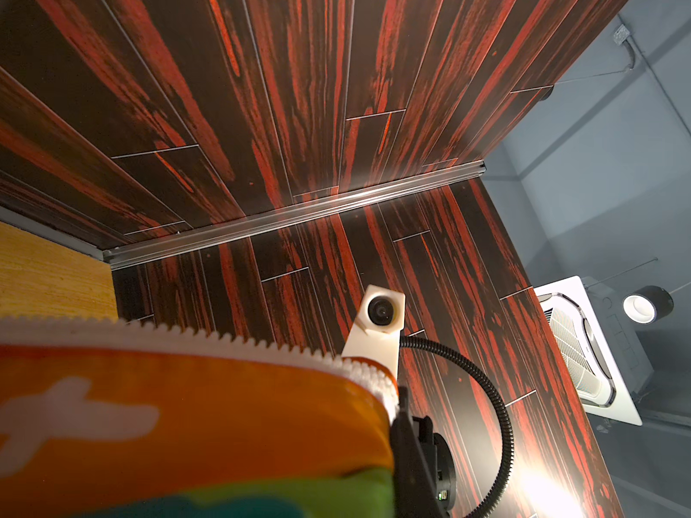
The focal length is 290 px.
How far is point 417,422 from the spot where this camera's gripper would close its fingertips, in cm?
16.8

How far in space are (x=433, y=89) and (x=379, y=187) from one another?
30.7cm

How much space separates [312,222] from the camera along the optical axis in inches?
30.09

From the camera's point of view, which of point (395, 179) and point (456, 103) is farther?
point (395, 179)

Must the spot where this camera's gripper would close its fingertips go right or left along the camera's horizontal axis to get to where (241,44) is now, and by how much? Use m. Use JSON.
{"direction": "left", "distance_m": 0.122}

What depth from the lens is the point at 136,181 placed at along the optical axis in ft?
1.669

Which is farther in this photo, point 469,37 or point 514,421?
point 514,421

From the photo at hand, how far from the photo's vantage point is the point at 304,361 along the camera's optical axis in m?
0.091

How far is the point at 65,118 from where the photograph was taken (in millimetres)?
378

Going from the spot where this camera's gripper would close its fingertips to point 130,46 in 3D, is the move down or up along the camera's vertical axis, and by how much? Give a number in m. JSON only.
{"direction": "up", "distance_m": 0.245}

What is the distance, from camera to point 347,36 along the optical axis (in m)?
0.357

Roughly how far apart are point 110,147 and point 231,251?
12.86 inches

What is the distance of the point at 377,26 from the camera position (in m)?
0.355

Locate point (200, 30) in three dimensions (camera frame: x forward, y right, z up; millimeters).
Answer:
(317, -141, 213)

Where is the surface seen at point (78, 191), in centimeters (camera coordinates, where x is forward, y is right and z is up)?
(49.8, -39.3, 9.5)

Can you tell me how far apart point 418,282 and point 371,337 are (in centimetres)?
54.6

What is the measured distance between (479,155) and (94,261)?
90.3cm

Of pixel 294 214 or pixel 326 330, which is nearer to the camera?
pixel 326 330

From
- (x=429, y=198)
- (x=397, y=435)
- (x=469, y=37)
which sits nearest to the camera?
(x=397, y=435)

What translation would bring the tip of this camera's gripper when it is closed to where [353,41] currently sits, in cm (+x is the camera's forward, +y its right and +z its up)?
(27.3, 0.0, 30.4)

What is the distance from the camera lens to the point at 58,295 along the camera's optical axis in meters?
0.508

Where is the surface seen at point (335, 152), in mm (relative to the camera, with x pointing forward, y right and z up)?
(578, -14, 194)

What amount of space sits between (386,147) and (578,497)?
89.2 centimetres

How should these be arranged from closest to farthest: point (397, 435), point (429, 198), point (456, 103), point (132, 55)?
point (397, 435) < point (132, 55) < point (456, 103) < point (429, 198)

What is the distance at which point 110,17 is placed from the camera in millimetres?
293

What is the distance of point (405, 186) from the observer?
783mm

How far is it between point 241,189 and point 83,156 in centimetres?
22.3
